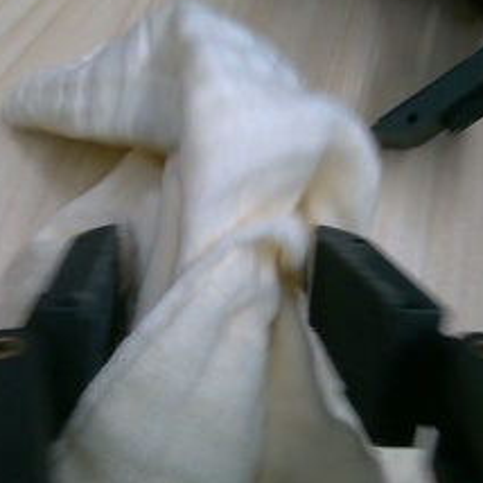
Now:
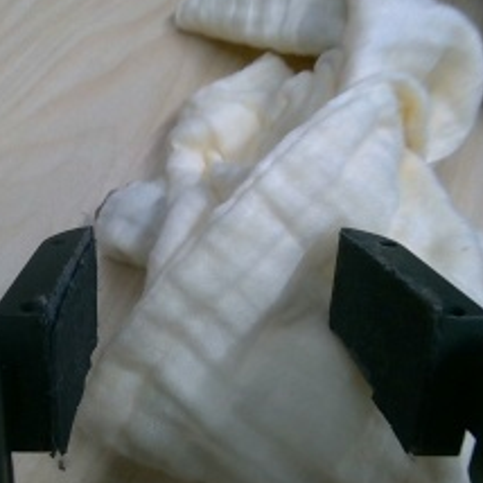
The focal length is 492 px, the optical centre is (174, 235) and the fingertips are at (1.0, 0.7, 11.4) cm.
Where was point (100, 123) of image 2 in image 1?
out of view
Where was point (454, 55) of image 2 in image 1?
[335, 157]
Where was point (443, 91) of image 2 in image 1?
[327, 198]
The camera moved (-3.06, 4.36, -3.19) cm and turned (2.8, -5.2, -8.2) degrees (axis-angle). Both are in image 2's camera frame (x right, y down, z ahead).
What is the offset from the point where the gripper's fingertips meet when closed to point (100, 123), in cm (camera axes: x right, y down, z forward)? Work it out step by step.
Match in image 1: out of view, so can't triangulate
Depth by eye ≈ 16.4 cm
Right of the camera = (x − centre x) × depth / focal length = (100 − 174) × 16.4 / 492 = -2.5 cm
Down from the camera = (y − centre y) × depth / focal length = (123 − 235) × 16.4 / 492 = -3.7 cm
Offset = (right, down, depth) − fingertips = (-2.5, -3.7, 16.4) − (1.0, 0.7, 11.4) = (-3.5, -4.4, 5.0) cm
Between the fingers? no
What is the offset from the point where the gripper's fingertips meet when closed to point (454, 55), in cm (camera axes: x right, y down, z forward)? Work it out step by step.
Match in image 1: (335, 157)
Lens distortion: small
Corrected for the turn = (335, 157) rotated by (-2.8, 5.2, 8.2) degrees = (393, 207)
Parallax in y = 207 − 55 = 152 px
Pixels from centre = 207 − 235 = -28 px
Depth = (focal length × move down − pixels from centre × move ahead) / parallax = (492 × 4.36 − (-28) × (-3.19)) / 152 = (2145.12 − 89.32) / 152 = 2055.8 / 152 = 13.5 cm
Right of the camera = (x − centre x) × depth / focal length = (454 − 174) × 13.5 / 492 = 7.7 cm
Down from the camera = (y − centre y) × depth / focal length = (55 − 235) × 13.5 / 492 = -4.9 cm
Offset = (right, down, depth) − fingertips = (7.7, -4.9, 13.5) − (1.0, 0.7, 11.4) = (6.7, -5.6, 2.1) cm
Between the fingers? no
